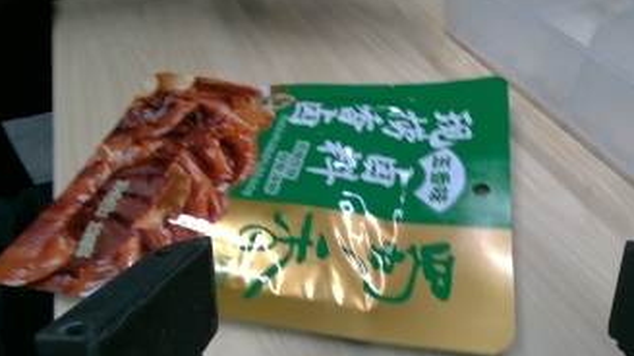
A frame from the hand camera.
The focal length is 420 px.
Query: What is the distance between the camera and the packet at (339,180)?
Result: 20.6 cm
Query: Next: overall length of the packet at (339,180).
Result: 22.6 cm
